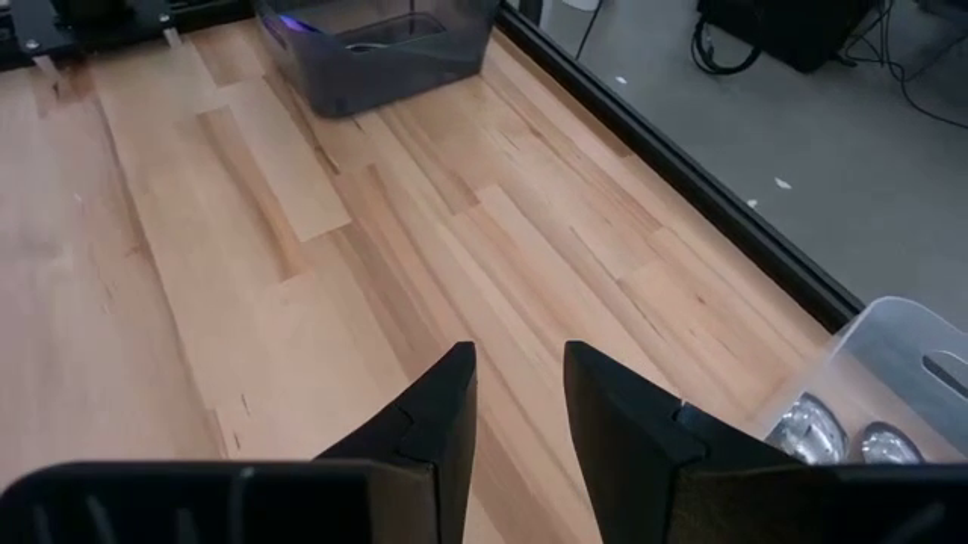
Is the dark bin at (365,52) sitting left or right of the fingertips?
Left.
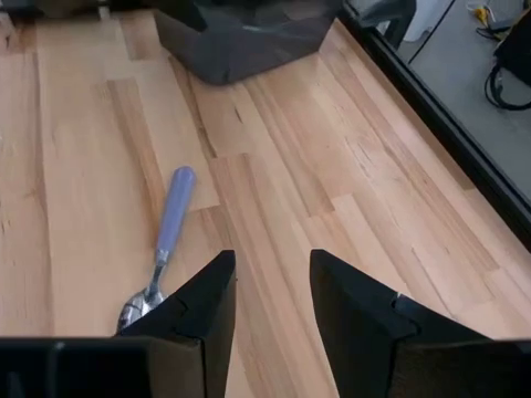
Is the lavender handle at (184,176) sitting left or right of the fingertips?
Left.
